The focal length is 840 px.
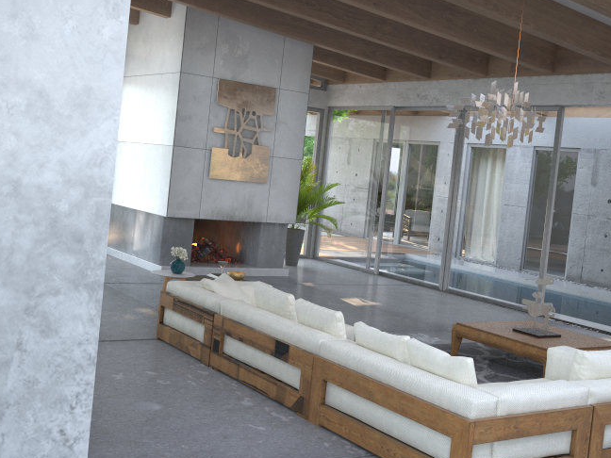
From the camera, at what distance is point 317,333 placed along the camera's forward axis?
5.47 metres

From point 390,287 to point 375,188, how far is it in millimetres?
2154

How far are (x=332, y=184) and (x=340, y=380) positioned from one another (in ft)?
27.9

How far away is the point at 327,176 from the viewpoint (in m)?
14.8

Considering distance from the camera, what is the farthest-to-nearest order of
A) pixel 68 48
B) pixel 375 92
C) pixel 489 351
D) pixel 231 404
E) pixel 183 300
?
pixel 375 92 → pixel 489 351 → pixel 183 300 → pixel 231 404 → pixel 68 48

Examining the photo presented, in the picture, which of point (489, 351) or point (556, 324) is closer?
point (489, 351)

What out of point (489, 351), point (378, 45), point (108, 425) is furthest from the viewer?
point (378, 45)

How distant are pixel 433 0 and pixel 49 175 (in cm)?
801

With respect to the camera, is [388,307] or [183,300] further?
[388,307]

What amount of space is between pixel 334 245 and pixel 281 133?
321cm

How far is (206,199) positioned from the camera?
1137cm

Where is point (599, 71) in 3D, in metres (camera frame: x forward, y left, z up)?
(10.03, -3.58, 1.92)

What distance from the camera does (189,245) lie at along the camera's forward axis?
37.6ft

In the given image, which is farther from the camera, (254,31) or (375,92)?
(375,92)

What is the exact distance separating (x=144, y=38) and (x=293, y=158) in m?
2.75

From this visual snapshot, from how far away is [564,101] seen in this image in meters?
10.5

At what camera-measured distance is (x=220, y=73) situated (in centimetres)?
1126

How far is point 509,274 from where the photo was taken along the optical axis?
37.1 feet

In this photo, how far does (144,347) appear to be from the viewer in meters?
6.92

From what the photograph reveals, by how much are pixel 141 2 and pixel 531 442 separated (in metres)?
8.43

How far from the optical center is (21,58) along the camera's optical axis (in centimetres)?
193

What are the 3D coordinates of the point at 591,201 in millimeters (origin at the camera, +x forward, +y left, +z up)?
(15131, -5227, 508)

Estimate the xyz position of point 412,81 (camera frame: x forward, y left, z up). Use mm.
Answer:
(12880, -1664, 2293)
